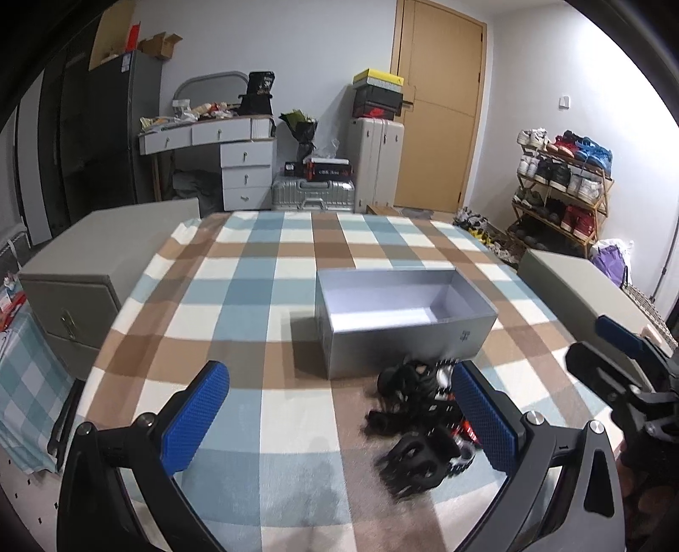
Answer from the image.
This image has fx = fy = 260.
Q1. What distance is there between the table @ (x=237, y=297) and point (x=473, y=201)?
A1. Around 99 inches

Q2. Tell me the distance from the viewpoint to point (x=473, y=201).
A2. Around 86 inches

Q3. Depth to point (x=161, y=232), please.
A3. Around 16 inches

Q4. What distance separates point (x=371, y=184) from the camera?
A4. Around 62 inches

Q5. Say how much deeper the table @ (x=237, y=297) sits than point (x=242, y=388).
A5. Around 4 inches

